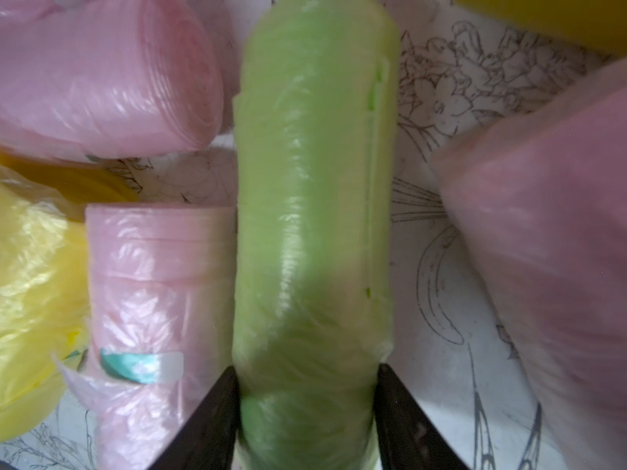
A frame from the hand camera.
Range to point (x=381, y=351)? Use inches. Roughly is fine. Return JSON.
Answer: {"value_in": 3}
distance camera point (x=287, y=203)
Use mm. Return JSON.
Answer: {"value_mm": 72}
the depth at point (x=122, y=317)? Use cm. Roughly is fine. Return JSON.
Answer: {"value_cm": 9}
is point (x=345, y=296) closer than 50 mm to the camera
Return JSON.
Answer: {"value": false}
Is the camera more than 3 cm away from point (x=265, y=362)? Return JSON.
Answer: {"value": true}
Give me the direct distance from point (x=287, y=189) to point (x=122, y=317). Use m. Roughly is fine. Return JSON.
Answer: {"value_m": 0.07}
